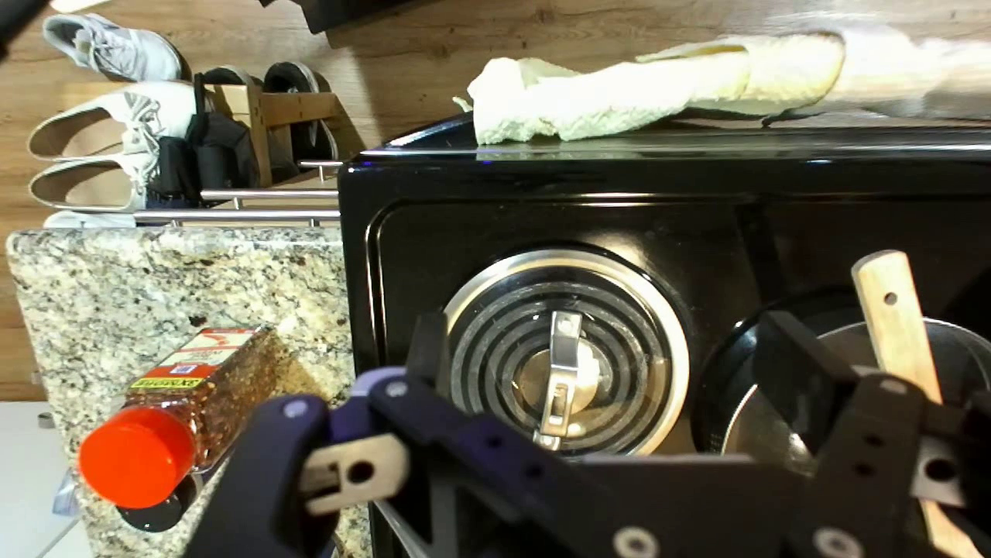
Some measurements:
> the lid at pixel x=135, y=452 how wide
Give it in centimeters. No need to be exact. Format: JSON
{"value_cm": 5}
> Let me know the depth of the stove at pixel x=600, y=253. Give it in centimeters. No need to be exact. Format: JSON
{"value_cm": 38}
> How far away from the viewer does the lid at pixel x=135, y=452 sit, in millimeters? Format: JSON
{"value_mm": 318}
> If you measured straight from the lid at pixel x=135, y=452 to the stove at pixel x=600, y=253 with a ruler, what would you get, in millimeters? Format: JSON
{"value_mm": 301}
